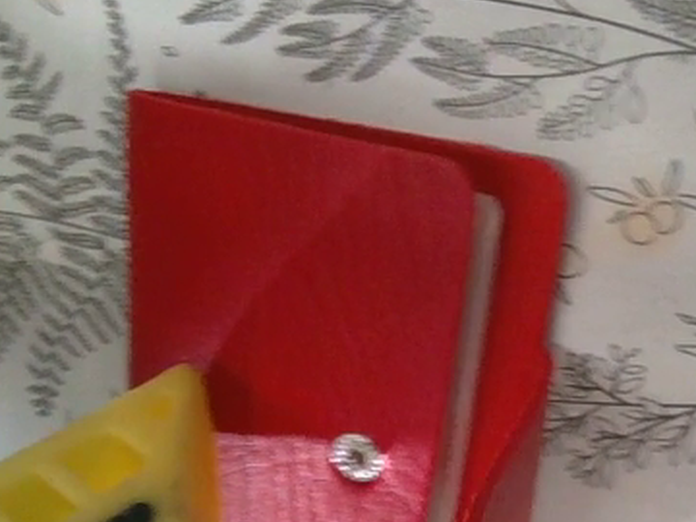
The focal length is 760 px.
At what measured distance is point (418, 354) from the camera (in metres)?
0.123

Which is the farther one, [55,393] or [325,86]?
[55,393]

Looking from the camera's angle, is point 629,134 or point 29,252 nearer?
point 629,134

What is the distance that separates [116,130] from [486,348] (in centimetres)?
9.0

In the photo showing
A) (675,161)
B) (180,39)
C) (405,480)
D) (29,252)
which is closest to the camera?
(675,161)

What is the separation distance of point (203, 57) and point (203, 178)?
2.7 centimetres

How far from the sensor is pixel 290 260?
13.1 centimetres

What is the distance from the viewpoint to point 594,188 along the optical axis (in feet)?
0.375

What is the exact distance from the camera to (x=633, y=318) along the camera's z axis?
0.374 ft

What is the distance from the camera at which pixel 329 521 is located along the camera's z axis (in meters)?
0.138

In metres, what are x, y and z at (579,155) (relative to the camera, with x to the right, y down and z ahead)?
(0.036, -0.016, 0.115)

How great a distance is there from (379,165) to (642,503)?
0.070 metres

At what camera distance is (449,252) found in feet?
0.383

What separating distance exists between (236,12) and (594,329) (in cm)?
8.5

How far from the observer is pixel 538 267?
0.119m

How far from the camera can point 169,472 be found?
117mm

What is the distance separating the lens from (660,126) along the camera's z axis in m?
0.108

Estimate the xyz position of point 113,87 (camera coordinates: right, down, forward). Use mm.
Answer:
(-46, -34, 164)

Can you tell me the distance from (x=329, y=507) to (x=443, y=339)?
0.137ft

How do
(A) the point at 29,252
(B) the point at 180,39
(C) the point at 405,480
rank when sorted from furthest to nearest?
(A) the point at 29,252 → (B) the point at 180,39 → (C) the point at 405,480

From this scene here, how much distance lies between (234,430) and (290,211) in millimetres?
45

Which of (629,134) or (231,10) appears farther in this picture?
(231,10)

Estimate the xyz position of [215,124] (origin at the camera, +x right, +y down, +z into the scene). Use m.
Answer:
(-0.022, -0.022, 0.134)
